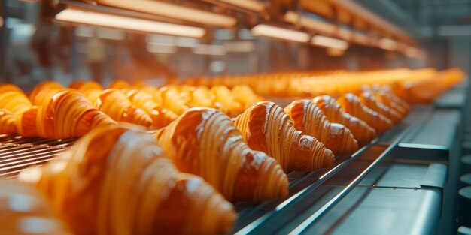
Looking at the surface at (53, 107) and the pastry on rack located at (221, 157), what sits nearer the lens is the pastry on rack located at (221, 157).
Between the surface at (232, 181) and the surface at (62, 137), the more distant from the lens is the surface at (62, 137).
The surface at (265, 113) is at a depth of 821mm.
distance from the pastry on rack located at (221, 157) to the surface at (265, 113) is roughly 96mm
